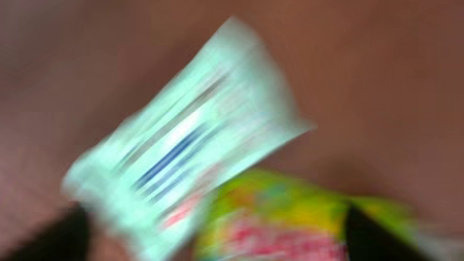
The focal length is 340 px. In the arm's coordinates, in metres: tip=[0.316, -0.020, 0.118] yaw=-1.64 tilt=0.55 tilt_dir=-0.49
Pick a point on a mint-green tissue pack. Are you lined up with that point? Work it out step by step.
Mint-green tissue pack: at (219, 119)
Spot straight below the gripper: (171, 161)
Error right in the picture: about 0.031 m
Error up in the picture: about 0.026 m
Picture right, in the arm's axes = (cos(yaw), sin(yaw)) = (cos(-1.64), sin(-1.64)) = (-0.069, -0.998)
Picture up, in the arm's axes = (-sin(yaw), cos(yaw)) = (0.998, -0.069)
Move = error right * picture right + error up * picture up = 0.031 * (-0.069, -0.998) + 0.026 * (0.998, -0.069) = (0.024, -0.033) m
Goal = tip + move = (0.316, -0.020) + (0.024, -0.033) = (0.340, -0.053) m
Length of the move = sqrt(0.024^2 + (-0.033)^2) = 0.041 m
Lined up (within 0.02 m)? 0.041 >= 0.02, so no
